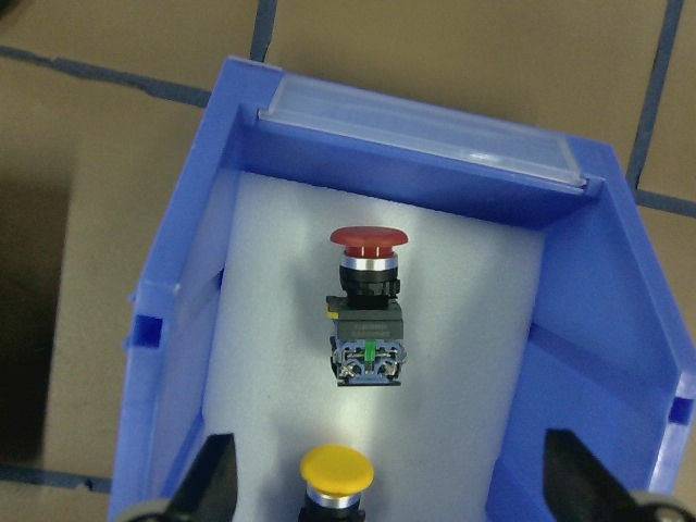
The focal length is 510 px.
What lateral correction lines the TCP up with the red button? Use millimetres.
left: 6mm
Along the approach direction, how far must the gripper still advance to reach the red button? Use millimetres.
84mm
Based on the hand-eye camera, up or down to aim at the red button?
up
